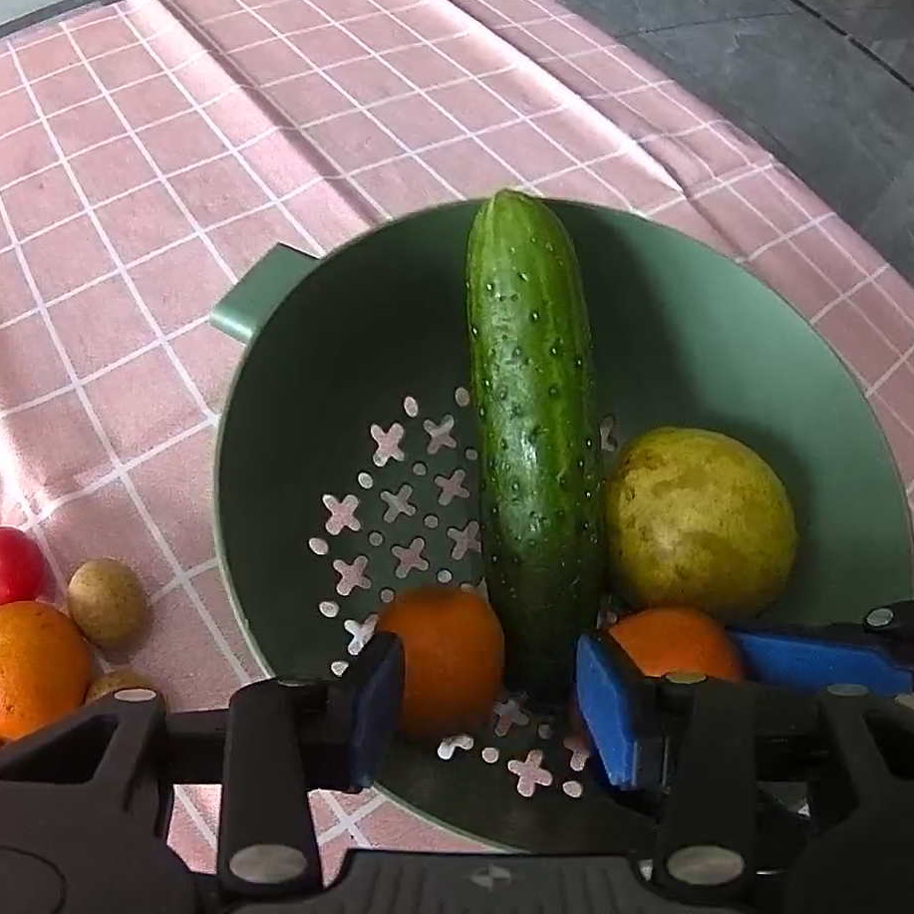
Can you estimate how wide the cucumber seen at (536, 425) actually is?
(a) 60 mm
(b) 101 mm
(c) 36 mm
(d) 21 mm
c

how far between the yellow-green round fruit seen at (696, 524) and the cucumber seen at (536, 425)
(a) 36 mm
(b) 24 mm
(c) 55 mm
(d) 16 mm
c

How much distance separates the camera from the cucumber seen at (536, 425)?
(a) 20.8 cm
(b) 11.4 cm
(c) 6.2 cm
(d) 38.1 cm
a

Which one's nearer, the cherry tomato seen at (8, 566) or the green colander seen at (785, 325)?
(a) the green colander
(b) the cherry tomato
b

